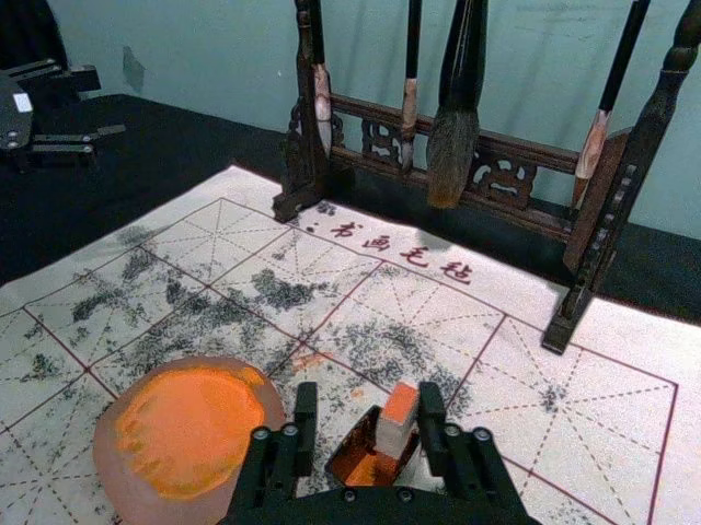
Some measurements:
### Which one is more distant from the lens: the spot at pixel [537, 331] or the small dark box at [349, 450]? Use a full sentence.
Out of the spot at pixel [537, 331] and the small dark box at [349, 450], the one further from the camera is the spot at pixel [537, 331].

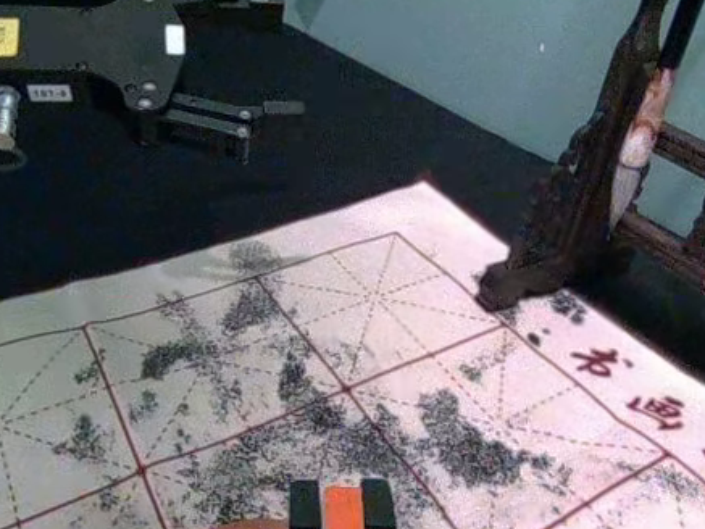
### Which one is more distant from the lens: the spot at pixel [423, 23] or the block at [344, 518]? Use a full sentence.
Out of the spot at pixel [423, 23] and the block at [344, 518], the one further from the camera is the spot at pixel [423, 23].

